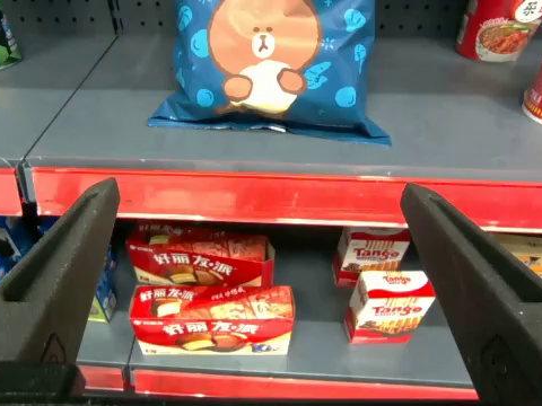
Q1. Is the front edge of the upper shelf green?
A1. No, the front edge of the upper shelf is red.

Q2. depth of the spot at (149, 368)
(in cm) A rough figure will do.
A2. 58 centimetres

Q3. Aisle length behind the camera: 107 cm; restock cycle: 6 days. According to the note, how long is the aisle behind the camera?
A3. 107 cm

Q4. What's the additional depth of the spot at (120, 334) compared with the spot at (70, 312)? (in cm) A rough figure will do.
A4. 53 centimetres

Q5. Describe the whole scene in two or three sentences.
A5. Two dark gripper fingers reach toward grey store-style shelves with red front edges. The upper shelf holds a blue bag with a cartoon bear and some cans near the sides, while the lower shelf holds red snack boxes, including two marked Tango. More packages are partly visible at the edges of the lower shelf.

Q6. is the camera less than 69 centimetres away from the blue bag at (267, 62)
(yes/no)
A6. yes

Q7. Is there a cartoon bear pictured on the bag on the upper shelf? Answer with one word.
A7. Yes

